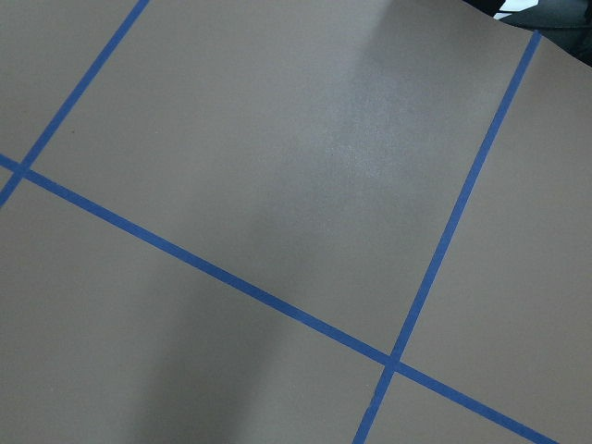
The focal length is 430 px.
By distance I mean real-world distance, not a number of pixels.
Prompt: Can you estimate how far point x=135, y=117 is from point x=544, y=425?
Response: I get 20 inches.

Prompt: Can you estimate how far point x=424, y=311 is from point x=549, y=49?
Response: I get 13 inches.

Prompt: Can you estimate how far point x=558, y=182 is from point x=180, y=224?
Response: I get 16 inches.

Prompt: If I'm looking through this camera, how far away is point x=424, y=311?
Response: About 16 inches from the camera.

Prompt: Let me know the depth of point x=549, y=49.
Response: Approximately 19 inches.

